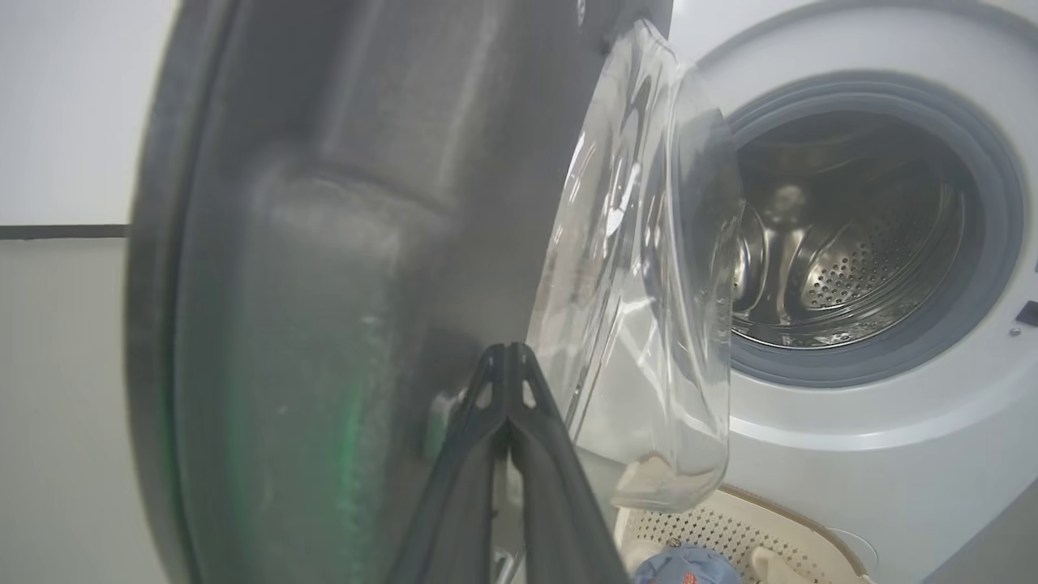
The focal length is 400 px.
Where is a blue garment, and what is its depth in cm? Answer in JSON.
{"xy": [690, 564], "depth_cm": 46.7}
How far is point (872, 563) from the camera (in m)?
0.49
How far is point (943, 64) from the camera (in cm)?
31.5
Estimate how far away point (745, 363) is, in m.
0.49
